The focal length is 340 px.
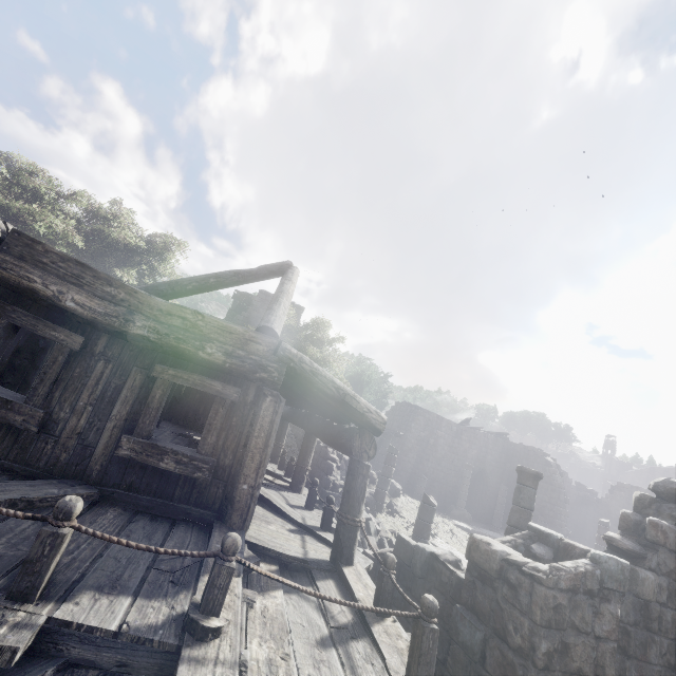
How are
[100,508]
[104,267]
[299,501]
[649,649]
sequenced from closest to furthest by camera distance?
[100,508] → [649,649] → [299,501] → [104,267]

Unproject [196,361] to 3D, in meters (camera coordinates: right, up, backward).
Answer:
(-2.28, -0.38, -5.46)

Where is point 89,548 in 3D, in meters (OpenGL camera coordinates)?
(-2.66, -2.25, -3.61)

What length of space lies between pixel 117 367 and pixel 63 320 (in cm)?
105

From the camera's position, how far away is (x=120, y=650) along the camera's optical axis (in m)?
2.75

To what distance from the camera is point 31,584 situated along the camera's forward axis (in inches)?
106

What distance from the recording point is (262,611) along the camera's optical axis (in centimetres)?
397

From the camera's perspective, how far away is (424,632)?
3.52 meters

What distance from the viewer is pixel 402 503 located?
1761cm

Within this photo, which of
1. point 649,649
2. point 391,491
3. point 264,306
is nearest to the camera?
point 649,649

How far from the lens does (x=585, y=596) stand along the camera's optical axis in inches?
173

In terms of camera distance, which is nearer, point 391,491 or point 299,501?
point 299,501

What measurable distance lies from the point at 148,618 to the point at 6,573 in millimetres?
1246

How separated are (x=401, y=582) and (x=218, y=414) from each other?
5.29m

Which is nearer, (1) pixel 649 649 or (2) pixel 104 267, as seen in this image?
(1) pixel 649 649

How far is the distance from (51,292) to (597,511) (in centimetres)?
4040

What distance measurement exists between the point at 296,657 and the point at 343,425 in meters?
3.99

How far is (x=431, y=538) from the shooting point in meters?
14.4

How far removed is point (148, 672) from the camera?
2.77 metres

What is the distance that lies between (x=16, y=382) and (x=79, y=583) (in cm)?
554

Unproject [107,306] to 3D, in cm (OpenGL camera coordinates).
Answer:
(-355, 48, -520)

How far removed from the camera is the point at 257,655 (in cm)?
328

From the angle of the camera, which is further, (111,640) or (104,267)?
(104,267)
